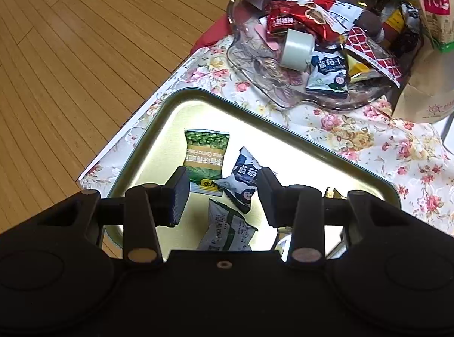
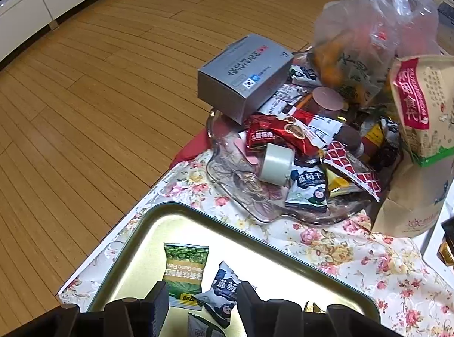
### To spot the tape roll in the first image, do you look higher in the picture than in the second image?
yes

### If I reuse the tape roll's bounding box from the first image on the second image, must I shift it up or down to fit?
down

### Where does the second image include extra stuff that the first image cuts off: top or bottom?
top

